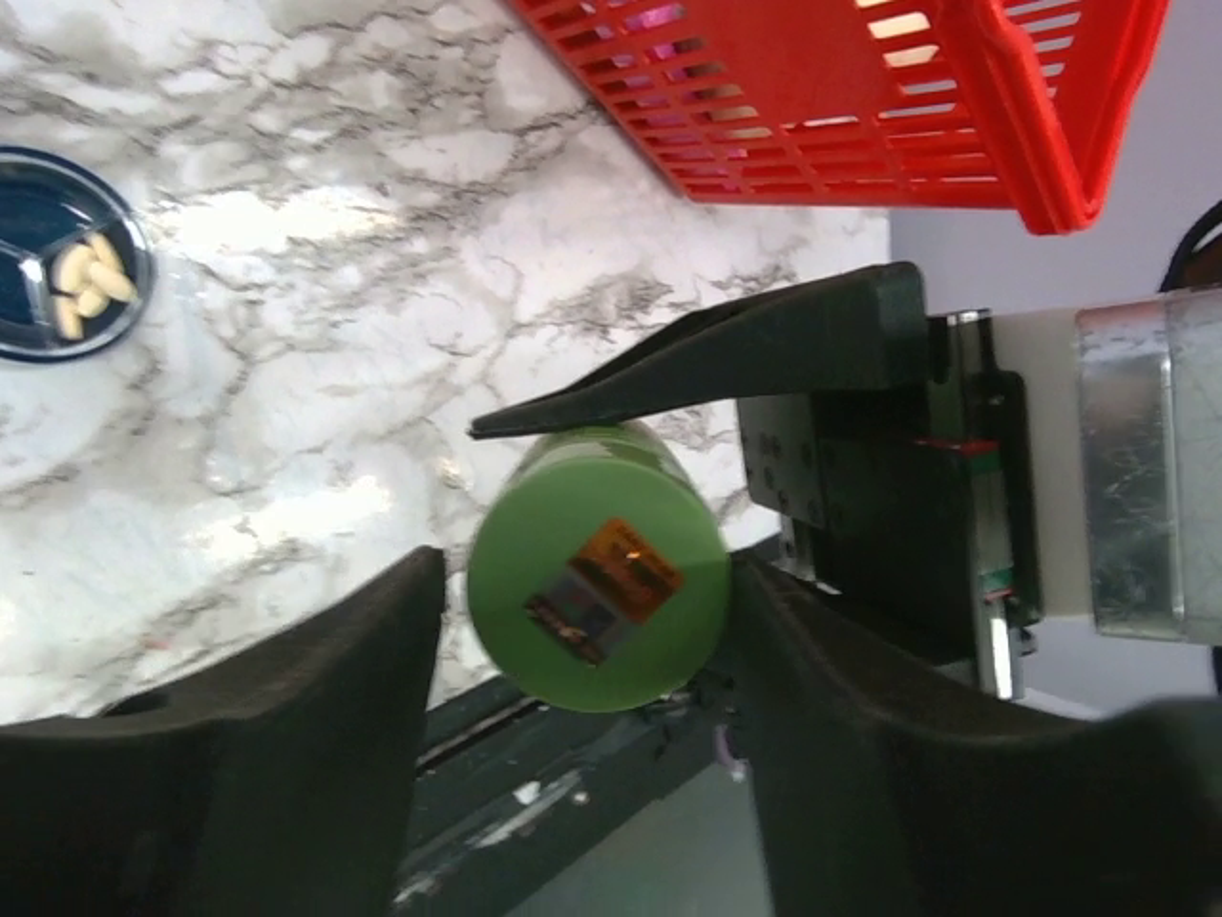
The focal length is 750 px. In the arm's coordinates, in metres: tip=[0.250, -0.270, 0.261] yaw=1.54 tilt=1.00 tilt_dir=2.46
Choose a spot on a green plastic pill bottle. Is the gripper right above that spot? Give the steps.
Green plastic pill bottle: pixel (600, 562)
Going straight down, the gripper lands at: (584, 561)
Error right in the image ≈ -0.006 m, after correcting for the viewing angle (in raw pixels, the point is right of the landing spot)
Error up in the image ≈ 0.004 m
Image right, in the arm's axes = (cos(yaw), sin(yaw)) = (cos(1.54), sin(1.54)) = (0.031, 1.000)
Image up, in the arm's axes = (-sin(yaw), cos(yaw)) = (-1.000, 0.031)
Move = error right · image right + error up · image up = -0.006 · (0.031, 1.000) + 0.004 · (-1.000, 0.031) = (-0.004, -0.006) m
Goal = tip + move = (0.250, -0.270) + (-0.004, -0.006) = (0.246, -0.276) m
Distance to move = √((-0.004)² + (-0.006)²) = 0.007 m
Lined up (within 0.02 m)? 0.007 < 0.02, so yes
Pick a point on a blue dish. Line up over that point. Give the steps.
Blue dish: pixel (52, 201)
Going straight down, the gripper lands at: (584, 561)
Error right in the image ≈ -0.052 m
Error up in the image ≈ 0.098 m
Image right, in the arm's axes = (cos(yaw), sin(yaw)) = (cos(1.54), sin(1.54)) = (0.031, 1.000)
Image up, in the arm's axes = (-sin(yaw), cos(yaw)) = (-1.000, 0.031)
Move = error right · image right + error up · image up = -0.052 · (0.031, 1.000) + 0.098 · (-1.000, 0.031) = (-0.100, -0.049) m
Goal = tip + move = (0.250, -0.270) + (-0.100, -0.049) = (0.150, -0.319) m
Distance to move = √((-0.100)² + (-0.049)²) = 0.111 m
Lined up to begin with (within 0.02 m)? 0.111 ≥ 0.02, so no
